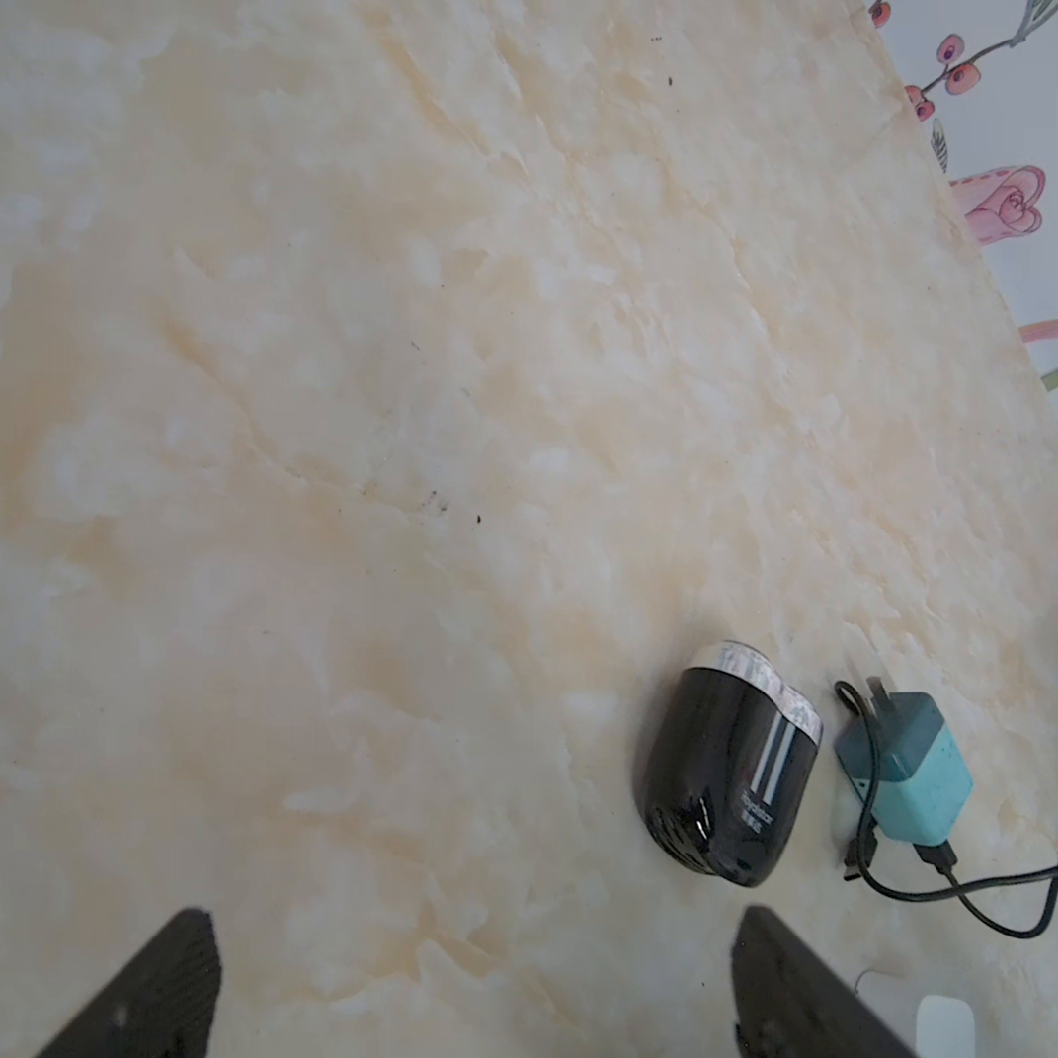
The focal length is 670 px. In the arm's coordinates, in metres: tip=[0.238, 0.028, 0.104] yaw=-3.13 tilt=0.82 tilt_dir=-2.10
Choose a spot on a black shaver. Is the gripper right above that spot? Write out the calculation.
Black shaver: at (740, 732)
Spot straight below the gripper: (304, 847)
Gap right in the picture ≈ 0.133 m
Gap up in the picture ≈ 0.026 m
Picture right, in the arm's axes = (cos(yaw), sin(yaw)) = (cos(-3.13), sin(-3.13)) = (-1.000, -0.012)
Picture up, in the arm's axes = (-sin(yaw), cos(yaw)) = (0.012, -1.000)
Move = gap right × picture right + gap up × picture up = 0.133 × (-1.000, -0.012) + 0.026 × (0.012, -1.000) = (-0.133, -0.028) m
New position = tip + move = (0.238, 0.028) + (-0.133, -0.028) = (0.105, 0.000) m
Distance to move = √((-0.133)² + (-0.028)²) = 0.136 m
Lined up (within 0.02 m)? 0.136 ≥ 0.02, so no
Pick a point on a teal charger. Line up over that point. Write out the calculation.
Teal charger: at (925, 773)
Spot straight below the gripper: (304, 847)
Gap right in the picture ≈ 0.241 m
Gap up in the picture ≈ 0.010 m
Picture right, in the arm's axes = (cos(yaw), sin(yaw)) = (cos(-3.13), sin(-3.13)) = (-1.000, -0.012)
Picture up, in the arm's axes = (-sin(yaw), cos(yaw)) = (0.012, -1.000)
Move = gap right × picture right + gap up × picture up = 0.241 × (-1.000, -0.012) + 0.010 × (0.012, -1.000) = (-0.241, -0.013) m
New position = tip + move = (0.238, 0.028) + (-0.241, -0.013) = (-0.003, 0.015) m
Distance to move = √((-0.241)² + (-0.013)²) = 0.241 m
Lined up to begin with (within 0.02 m)? 0.241 ≥ 0.02, so no
